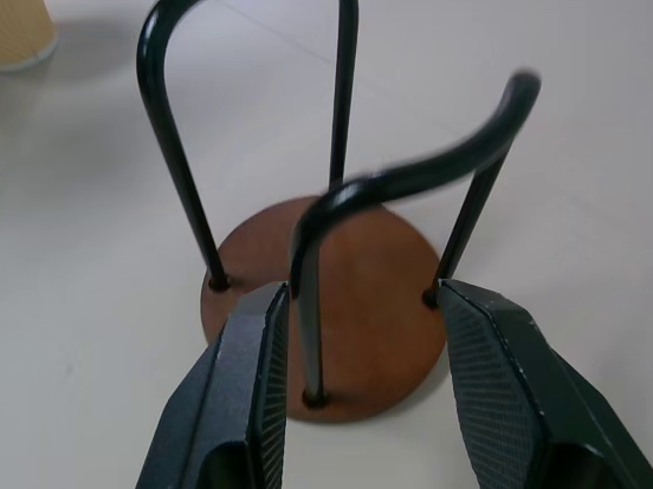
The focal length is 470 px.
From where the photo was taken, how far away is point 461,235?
0.155 metres

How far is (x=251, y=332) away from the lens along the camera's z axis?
2.85 inches

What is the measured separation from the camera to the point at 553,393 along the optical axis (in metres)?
0.063

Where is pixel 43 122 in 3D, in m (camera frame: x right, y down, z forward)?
(-0.165, -0.072, 0.265)

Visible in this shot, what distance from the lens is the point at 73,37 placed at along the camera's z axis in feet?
1.024

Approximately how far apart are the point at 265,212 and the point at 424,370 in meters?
0.101

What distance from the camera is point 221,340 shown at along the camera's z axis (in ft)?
0.233

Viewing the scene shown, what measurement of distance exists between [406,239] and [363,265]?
2.4cm

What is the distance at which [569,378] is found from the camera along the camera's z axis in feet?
0.214

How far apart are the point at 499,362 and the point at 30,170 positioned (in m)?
0.259

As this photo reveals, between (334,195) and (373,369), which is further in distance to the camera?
(373,369)

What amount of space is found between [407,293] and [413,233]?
0.101 ft

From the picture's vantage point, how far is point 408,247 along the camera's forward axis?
212mm

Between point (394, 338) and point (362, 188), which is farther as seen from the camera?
point (394, 338)

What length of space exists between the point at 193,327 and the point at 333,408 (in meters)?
0.067

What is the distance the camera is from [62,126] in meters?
0.263

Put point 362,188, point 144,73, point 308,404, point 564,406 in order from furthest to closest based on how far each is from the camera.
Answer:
point 308,404 → point 144,73 → point 362,188 → point 564,406

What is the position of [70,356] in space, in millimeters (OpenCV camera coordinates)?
(-103, 45, 182)

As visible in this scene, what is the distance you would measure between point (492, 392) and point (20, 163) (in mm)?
267

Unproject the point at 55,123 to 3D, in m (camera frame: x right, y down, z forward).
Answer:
(-0.158, -0.071, 0.264)

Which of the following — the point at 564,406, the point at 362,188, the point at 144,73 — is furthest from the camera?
the point at 144,73

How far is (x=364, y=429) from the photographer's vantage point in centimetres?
16.5

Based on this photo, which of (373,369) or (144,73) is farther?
(373,369)
